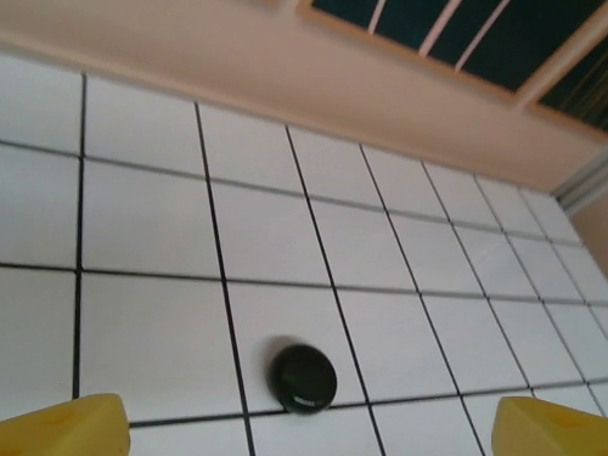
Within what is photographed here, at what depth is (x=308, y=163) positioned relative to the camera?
497 mm

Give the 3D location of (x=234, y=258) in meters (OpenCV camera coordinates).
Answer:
(-0.054, 0.024, 0.375)

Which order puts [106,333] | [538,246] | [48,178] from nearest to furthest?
[106,333]
[48,178]
[538,246]

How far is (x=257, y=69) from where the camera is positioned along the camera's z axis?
49.2 centimetres

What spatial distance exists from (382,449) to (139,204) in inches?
9.91

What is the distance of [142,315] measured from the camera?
0.309 metres

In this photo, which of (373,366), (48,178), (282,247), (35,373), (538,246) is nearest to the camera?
(35,373)

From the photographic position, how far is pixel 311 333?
36.8cm

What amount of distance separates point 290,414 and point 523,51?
1.582 ft

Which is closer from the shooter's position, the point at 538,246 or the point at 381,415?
the point at 381,415

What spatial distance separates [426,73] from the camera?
0.549 metres

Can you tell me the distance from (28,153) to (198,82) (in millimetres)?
195

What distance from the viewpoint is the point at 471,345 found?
17.74 inches

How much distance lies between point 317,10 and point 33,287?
0.343 m

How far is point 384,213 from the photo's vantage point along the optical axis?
20.18 inches

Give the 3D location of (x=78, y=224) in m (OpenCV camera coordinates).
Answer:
(-0.154, -0.002, 0.326)

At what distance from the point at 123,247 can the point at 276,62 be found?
25.9 cm

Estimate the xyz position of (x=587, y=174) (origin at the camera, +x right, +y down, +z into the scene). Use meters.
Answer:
(0.462, -0.087, 0.779)

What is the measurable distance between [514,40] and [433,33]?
0.106m

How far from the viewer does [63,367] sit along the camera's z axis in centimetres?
26.7

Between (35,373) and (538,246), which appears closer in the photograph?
(35,373)

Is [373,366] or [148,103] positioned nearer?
[373,366]

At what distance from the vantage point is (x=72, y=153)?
35.9 cm
